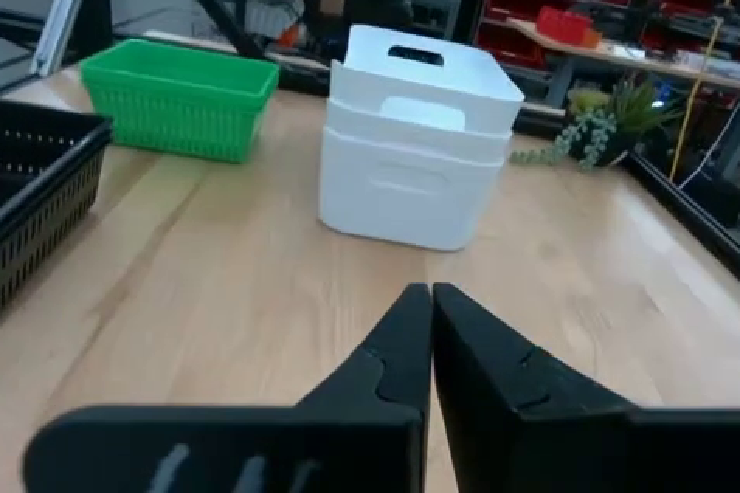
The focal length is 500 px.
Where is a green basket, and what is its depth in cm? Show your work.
Position in the image: (183, 96)
Endpoints: (86, 85), (260, 113)
Size in pixels = sqrt((260 - 86)^2 + (113 - 85)^2) = 176 px
True size ≈ 14.1 cm
Depth = focal length * true size / size in pixels = 500 * 14.1 / 176 = 40.1 cm
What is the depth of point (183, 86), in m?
0.404
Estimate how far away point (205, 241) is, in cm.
34.7
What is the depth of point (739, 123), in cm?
262.0
